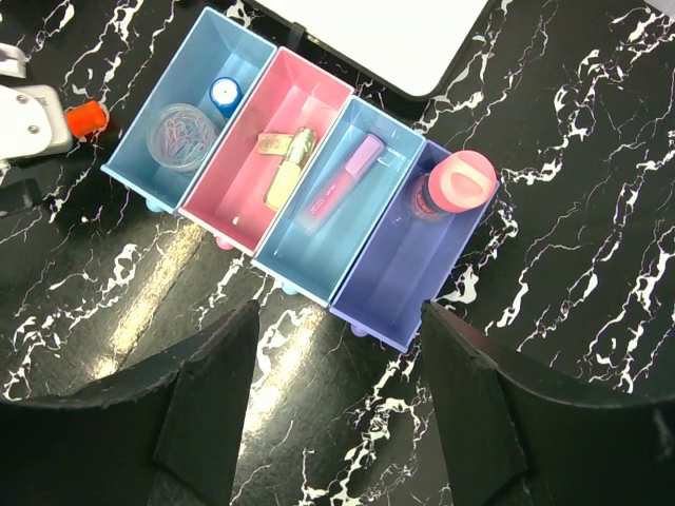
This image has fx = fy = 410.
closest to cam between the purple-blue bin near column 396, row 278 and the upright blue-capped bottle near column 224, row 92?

The upright blue-capped bottle.

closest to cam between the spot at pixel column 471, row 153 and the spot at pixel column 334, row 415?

The spot at pixel column 471, row 153.

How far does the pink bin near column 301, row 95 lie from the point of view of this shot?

About 0.416 m.

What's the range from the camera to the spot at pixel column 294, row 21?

About 0.386 m.

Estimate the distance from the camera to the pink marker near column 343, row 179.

About 0.404 m.

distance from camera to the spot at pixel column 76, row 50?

About 0.420 m.

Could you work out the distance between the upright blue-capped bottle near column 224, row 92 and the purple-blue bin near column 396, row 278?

About 0.234 m.

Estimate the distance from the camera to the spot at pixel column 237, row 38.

About 0.370 m.

